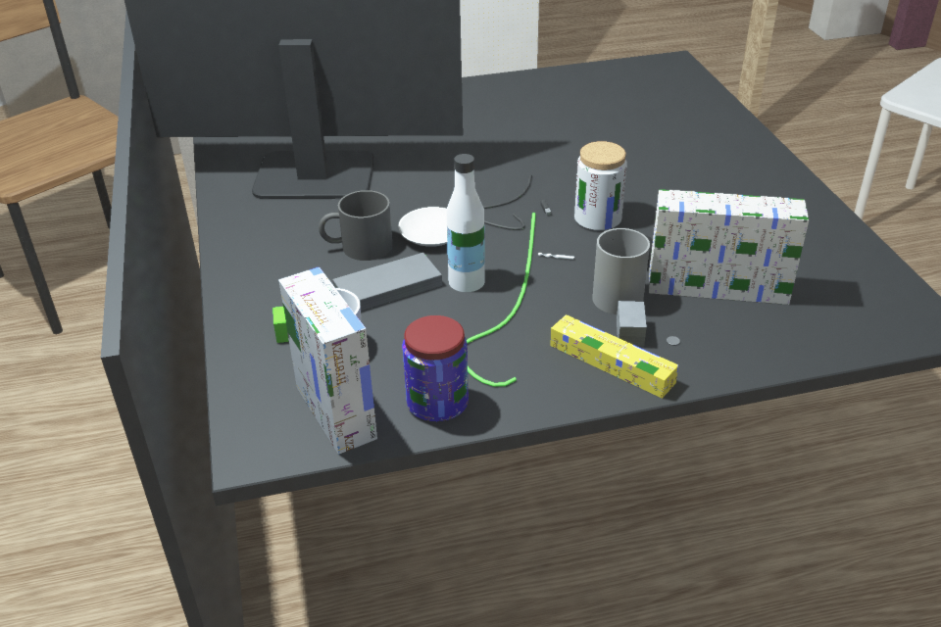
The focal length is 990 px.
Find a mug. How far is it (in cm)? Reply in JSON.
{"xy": [619, 270], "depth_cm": 151.1}
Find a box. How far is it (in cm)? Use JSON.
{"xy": [329, 359], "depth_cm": 123.2}
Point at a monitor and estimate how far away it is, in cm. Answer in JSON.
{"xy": [301, 78], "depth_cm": 175.7}
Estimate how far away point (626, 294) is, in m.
1.539
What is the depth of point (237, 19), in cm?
171.8
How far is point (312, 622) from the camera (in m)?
2.035
